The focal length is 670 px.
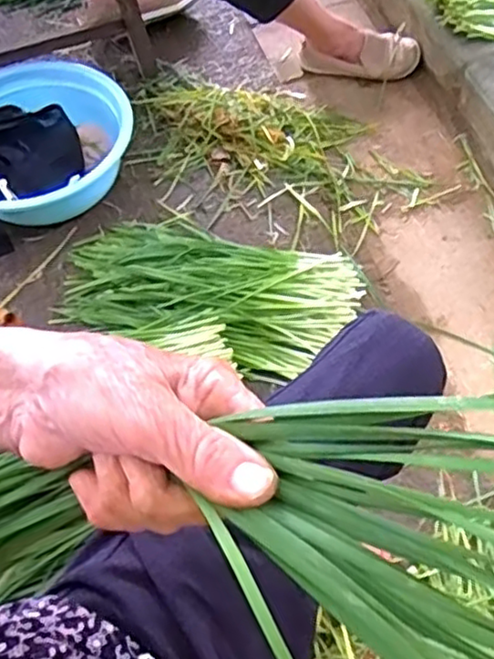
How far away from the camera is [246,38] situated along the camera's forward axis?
1.29 metres

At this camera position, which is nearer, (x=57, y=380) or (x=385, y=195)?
(x=57, y=380)

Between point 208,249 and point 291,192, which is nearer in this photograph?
point 208,249

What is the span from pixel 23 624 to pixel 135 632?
0.06 m

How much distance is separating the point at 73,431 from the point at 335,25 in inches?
42.68

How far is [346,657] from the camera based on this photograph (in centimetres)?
75.7

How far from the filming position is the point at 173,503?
24.6cm

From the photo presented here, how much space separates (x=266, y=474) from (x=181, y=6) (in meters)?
1.25

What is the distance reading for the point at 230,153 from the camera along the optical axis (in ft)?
3.71

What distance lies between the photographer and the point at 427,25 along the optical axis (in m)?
1.14

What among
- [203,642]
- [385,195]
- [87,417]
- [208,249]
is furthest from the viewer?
[385,195]

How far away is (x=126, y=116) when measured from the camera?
3.384 ft

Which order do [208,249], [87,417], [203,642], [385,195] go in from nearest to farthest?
[87,417] → [203,642] → [208,249] → [385,195]

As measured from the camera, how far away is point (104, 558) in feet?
1.44

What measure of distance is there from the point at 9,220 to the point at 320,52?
24.23 inches

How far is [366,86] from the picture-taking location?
1235 mm

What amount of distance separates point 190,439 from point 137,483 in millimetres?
28

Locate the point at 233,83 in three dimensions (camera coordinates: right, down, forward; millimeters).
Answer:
(-24, -462, 1232)

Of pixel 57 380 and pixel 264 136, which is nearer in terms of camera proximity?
pixel 57 380

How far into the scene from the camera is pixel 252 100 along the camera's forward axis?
114.7 centimetres

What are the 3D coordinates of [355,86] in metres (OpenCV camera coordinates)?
(0.204, -0.461, 1.228)

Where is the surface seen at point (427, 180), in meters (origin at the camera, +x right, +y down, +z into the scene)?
(0.308, -0.253, 1.109)

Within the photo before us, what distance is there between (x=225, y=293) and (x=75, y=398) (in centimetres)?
71.7
